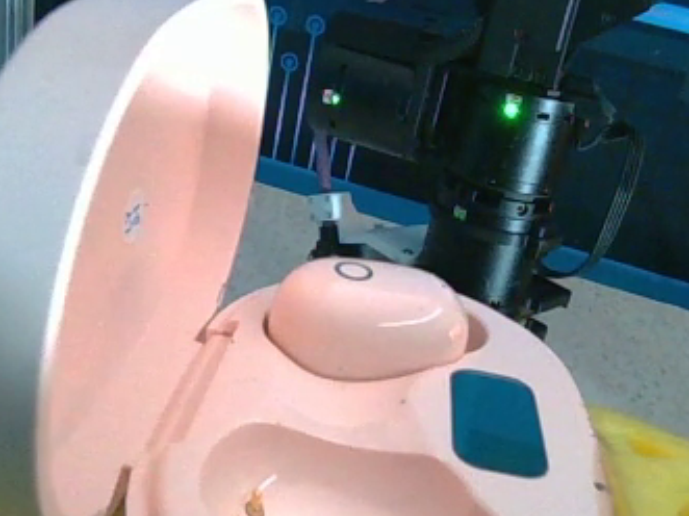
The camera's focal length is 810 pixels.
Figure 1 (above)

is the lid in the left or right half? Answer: left
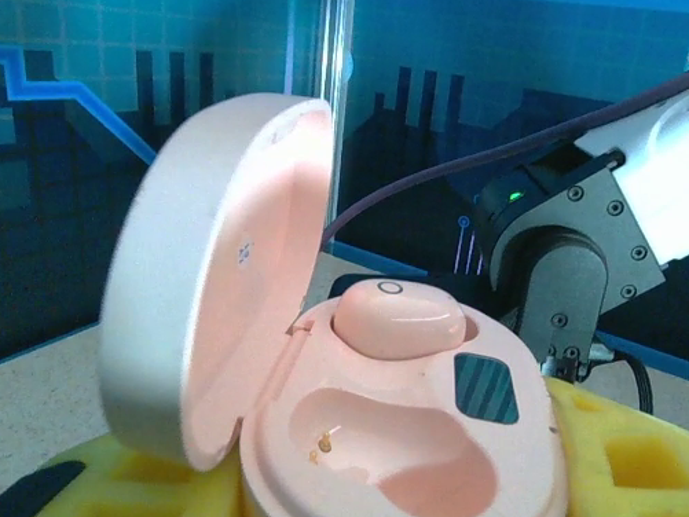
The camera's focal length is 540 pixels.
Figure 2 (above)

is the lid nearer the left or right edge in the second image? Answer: left
